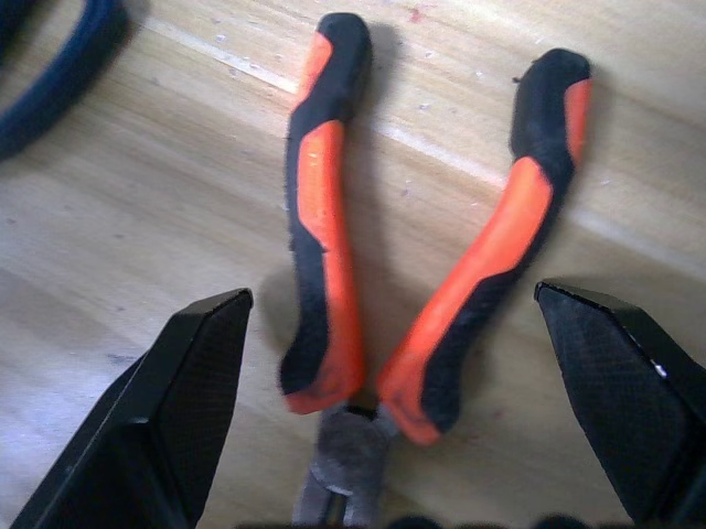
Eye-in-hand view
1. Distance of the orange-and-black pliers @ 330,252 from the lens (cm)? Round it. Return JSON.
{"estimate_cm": 10}
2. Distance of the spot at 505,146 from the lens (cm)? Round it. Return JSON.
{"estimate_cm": 11}
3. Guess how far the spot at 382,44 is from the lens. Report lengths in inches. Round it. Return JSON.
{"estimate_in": 4}
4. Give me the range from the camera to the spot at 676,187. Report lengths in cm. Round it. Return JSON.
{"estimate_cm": 10}
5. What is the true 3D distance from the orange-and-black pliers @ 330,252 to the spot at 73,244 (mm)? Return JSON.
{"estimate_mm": 73}
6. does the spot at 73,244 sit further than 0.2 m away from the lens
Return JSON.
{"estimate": false}
